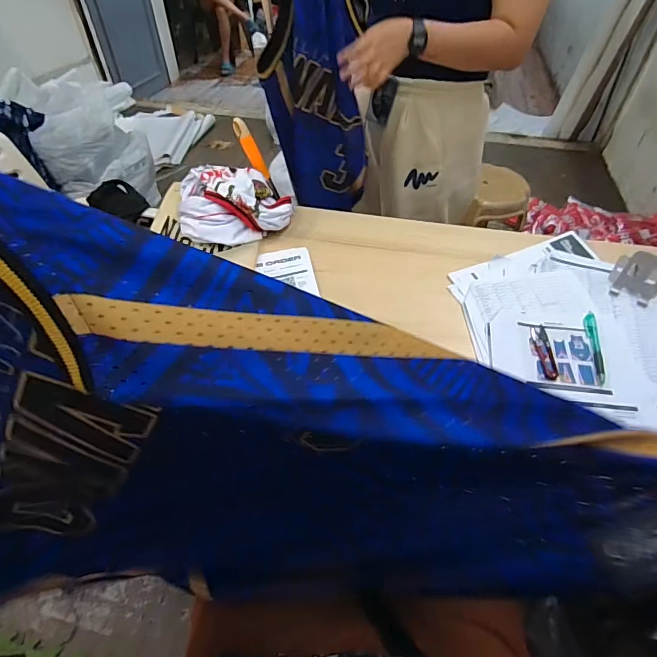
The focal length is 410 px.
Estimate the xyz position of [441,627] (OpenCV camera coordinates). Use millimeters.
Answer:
(129, 340, 471)

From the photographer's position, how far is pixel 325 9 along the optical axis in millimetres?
700

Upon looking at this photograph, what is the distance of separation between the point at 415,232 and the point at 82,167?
5.253 feet

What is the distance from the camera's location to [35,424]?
0.289m

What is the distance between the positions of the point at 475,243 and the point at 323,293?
31.8cm

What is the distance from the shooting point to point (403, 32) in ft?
2.359

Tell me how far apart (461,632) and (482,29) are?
0.920 meters

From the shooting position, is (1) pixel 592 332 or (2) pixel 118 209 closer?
(1) pixel 592 332

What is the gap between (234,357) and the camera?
20.8 centimetres

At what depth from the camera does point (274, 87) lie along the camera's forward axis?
2.599 feet

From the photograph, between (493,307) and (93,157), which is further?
(93,157)

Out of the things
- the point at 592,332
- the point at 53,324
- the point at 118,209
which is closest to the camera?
the point at 53,324

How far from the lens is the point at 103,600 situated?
3.290 feet

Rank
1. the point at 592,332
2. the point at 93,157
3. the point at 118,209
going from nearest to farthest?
the point at 592,332 < the point at 118,209 < the point at 93,157

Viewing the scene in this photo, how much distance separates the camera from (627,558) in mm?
297

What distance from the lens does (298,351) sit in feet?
0.712

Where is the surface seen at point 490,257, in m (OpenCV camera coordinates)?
(0.305, -0.134, 0.780)

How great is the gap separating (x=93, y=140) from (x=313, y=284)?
156.6 centimetres

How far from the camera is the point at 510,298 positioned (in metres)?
0.712

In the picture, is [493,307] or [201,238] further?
[201,238]

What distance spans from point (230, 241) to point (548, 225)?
165.8cm

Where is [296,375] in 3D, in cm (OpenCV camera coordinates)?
(-1.7, 2.4, 21.3)

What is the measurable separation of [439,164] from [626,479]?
0.799m
